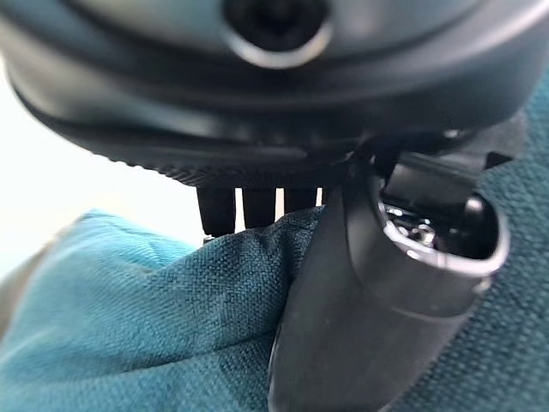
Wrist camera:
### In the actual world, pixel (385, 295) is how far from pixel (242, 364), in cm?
5.1 centimetres

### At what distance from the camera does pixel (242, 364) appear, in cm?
8.2 centimetres

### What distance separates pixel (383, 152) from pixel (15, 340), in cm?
14.9 centimetres

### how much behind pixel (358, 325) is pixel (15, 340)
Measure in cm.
3.1 centimetres

